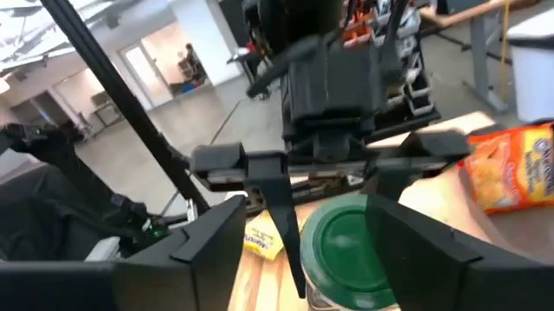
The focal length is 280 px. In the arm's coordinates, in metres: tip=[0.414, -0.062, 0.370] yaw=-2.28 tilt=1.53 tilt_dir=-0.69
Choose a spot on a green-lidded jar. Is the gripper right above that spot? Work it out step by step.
Green-lidded jar: at (343, 270)
Spot straight below the gripper: (314, 226)
Offset right in the image ≈ 0.005 m
Offset up in the image ≈ -0.013 m
Image right, in the arm's axes = (cos(yaw), sin(yaw)) = (cos(-2.28), sin(-2.28)) = (-0.651, -0.759)
Image up, in the arm's axes = (-sin(yaw), cos(yaw)) = (0.759, -0.651)
Move = offset right * image right + offset up * image up = 0.005 * (-0.651, -0.759) + (-0.013) * (0.759, -0.651) = (-0.013, 0.005) m
Goal = tip + move = (0.414, -0.062) + (-0.013, 0.005) = (0.401, -0.057) m
Distance to move = sqrt((-0.013)^2 + 0.005^2) = 0.014 m
Lined up (within 0.02 m)? 0.014 < 0.02, so yes
